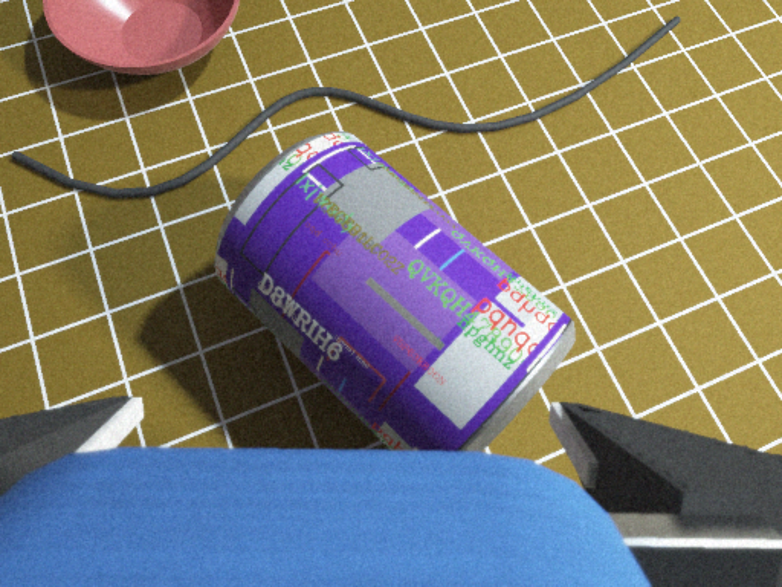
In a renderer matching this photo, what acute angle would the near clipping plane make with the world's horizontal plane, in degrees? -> ~20°.
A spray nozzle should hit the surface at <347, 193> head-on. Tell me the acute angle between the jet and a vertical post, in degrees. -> ~11°.
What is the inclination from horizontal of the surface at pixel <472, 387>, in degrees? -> ~18°.
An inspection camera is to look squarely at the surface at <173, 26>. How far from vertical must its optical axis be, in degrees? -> ~0°.
